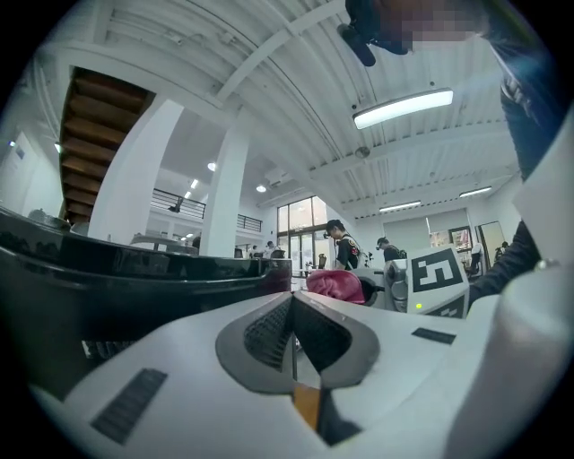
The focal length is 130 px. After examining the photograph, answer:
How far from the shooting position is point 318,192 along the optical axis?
2942 millimetres

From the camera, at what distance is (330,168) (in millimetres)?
2312

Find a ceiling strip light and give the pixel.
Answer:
[402,107]

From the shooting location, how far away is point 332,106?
4.216ft

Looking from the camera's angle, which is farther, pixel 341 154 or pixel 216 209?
pixel 341 154

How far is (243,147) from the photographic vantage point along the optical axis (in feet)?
4.13

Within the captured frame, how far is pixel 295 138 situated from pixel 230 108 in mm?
1005

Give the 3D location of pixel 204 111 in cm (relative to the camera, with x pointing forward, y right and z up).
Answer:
(105.4, -91.9, 123.8)

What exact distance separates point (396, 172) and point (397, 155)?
0.87 metres

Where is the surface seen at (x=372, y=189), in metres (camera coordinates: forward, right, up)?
(3.131, 2.141, 0.939)

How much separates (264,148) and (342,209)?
3.07m

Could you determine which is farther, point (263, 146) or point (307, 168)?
point (307, 168)

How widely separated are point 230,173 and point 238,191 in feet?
0.58

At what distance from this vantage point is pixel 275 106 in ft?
4.33

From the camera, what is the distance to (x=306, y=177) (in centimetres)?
240.0

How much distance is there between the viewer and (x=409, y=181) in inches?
102.04

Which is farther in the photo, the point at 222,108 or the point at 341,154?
the point at 341,154

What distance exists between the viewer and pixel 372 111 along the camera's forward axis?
0.99 metres
